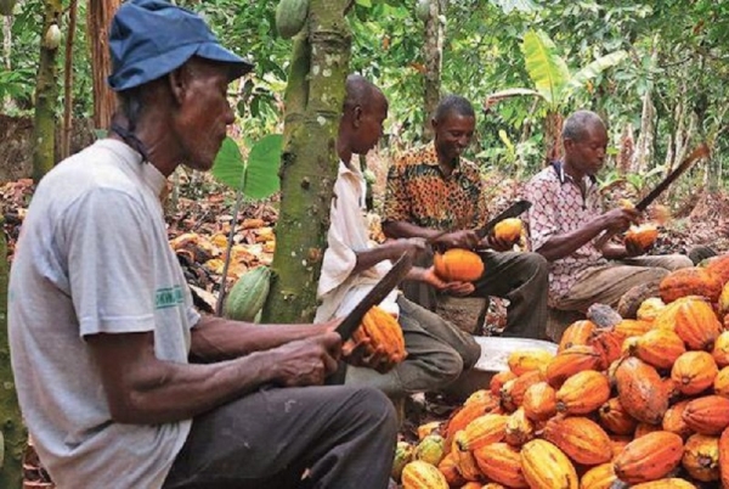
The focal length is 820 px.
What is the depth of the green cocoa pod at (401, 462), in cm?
290.6
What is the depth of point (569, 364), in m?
2.574
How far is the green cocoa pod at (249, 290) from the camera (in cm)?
240.4
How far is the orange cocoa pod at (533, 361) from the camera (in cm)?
290.2
